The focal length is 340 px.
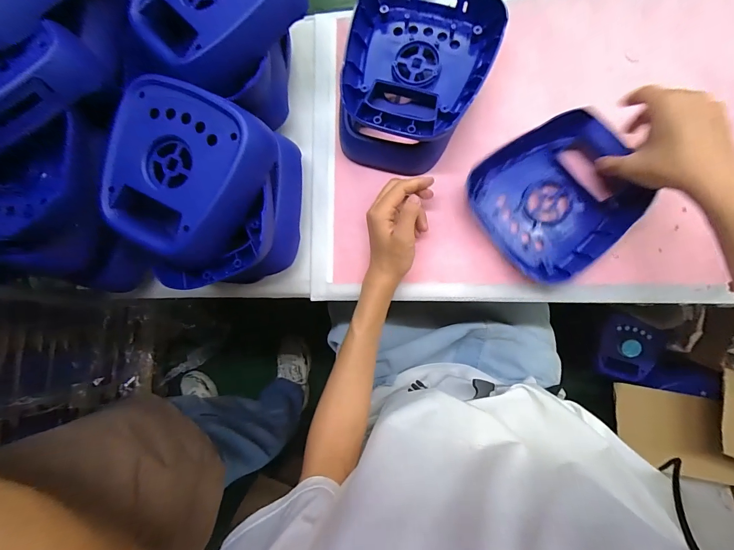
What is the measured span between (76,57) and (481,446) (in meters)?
0.596

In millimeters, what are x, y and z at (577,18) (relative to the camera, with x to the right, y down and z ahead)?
(267, -326, 427)

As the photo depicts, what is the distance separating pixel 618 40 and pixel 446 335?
18.15 inches

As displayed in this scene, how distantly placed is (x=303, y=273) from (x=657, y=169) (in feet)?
1.315

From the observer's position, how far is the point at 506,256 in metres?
0.418

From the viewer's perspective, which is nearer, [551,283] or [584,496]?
[584,496]

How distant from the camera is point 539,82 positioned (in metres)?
0.430

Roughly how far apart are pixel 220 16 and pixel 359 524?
19.48 inches

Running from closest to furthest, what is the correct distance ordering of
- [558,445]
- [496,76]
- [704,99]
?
[704,99] → [558,445] → [496,76]

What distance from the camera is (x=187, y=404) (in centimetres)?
60.0

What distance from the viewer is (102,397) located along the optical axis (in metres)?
1.083

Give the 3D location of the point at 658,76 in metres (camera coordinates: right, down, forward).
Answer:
(0.364, -0.248, 0.420)

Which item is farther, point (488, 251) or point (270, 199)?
point (488, 251)

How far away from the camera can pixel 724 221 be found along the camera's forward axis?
28.7 centimetres

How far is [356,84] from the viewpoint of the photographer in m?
0.400

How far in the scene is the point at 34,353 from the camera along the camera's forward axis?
90.3 cm

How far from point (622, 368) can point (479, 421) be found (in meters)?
0.728

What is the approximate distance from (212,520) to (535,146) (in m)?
0.691

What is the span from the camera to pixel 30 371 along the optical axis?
2.928 feet

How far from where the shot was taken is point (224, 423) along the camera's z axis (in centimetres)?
67.7

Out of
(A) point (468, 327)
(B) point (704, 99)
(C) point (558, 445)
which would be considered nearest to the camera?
(B) point (704, 99)

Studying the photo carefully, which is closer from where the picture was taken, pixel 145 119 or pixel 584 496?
pixel 584 496

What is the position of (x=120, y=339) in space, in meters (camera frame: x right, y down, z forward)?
(-0.849, 0.222, 1.159)
